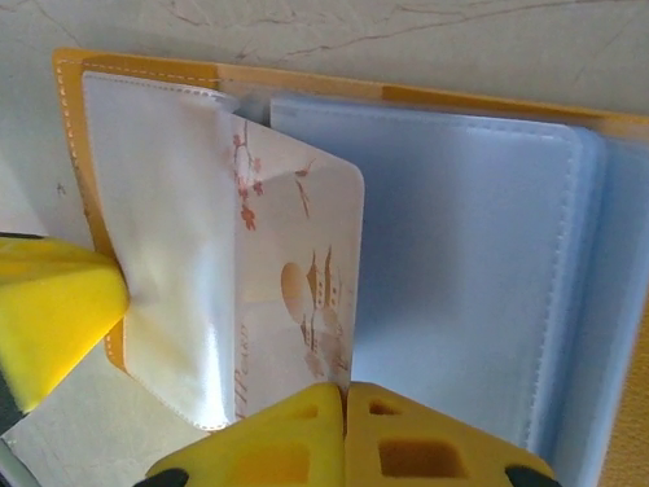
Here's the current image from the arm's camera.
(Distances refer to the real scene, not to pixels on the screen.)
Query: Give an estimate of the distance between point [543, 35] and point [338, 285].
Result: about 5.2 centimetres
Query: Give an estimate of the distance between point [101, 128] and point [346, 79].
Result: about 7.5 centimetres
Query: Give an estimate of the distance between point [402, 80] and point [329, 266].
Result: about 3.6 centimetres
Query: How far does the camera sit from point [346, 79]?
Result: about 9.5 centimetres
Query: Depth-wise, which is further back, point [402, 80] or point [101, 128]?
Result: point [101, 128]
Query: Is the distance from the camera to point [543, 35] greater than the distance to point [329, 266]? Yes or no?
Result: no
